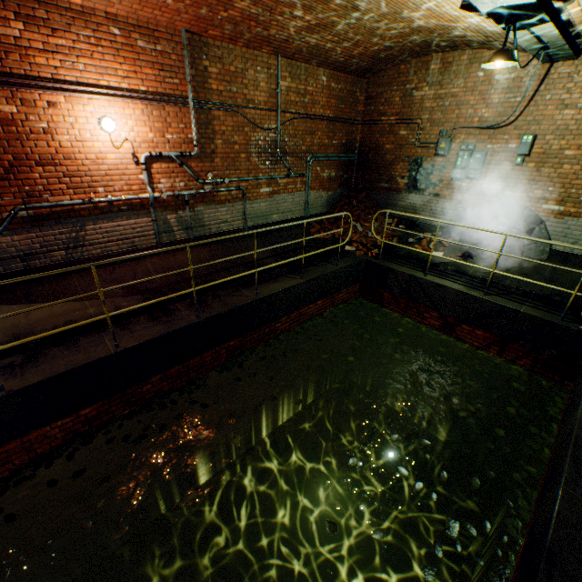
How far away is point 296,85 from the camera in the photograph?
23.7ft

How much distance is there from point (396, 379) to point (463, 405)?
1.72m

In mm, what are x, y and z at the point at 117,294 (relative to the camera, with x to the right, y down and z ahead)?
(-3165, 58, 5316)

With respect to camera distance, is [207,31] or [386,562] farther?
[386,562]

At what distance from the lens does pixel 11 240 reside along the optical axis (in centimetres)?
470

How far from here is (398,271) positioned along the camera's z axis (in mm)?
7184

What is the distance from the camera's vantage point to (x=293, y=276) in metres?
6.63

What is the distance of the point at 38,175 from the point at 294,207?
5758 mm

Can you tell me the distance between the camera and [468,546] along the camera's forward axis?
5.90 meters

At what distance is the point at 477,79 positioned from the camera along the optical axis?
22.3ft

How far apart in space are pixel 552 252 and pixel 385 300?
12.5ft

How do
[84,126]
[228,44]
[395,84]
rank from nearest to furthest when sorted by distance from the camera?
1. [84,126]
2. [228,44]
3. [395,84]

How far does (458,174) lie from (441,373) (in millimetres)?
5079

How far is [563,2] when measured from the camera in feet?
12.5

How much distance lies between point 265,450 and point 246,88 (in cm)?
874

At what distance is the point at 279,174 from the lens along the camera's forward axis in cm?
783

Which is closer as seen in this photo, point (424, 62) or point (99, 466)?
point (99, 466)

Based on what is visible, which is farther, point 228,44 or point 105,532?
point 228,44

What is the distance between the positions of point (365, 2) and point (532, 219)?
563 centimetres

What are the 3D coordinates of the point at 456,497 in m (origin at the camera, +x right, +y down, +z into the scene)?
(3.95, 4.93, 6.93)

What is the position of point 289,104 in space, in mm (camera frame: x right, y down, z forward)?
(-34, -4678, 7285)

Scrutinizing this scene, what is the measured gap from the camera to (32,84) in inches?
168

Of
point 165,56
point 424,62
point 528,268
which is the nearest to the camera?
point 165,56
